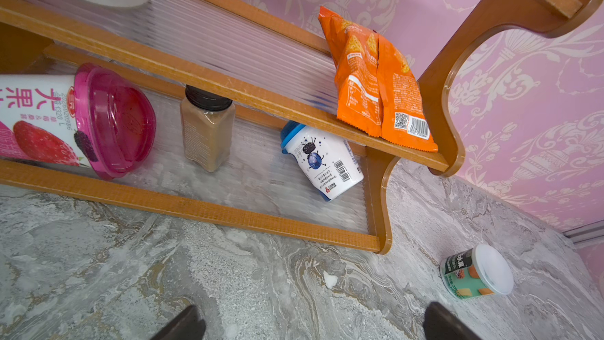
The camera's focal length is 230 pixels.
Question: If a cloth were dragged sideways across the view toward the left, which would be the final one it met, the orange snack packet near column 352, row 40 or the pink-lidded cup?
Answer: The pink-lidded cup

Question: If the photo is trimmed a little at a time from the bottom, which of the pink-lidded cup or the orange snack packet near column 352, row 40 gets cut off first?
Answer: The pink-lidded cup

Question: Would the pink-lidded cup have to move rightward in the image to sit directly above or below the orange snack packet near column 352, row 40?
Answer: Yes

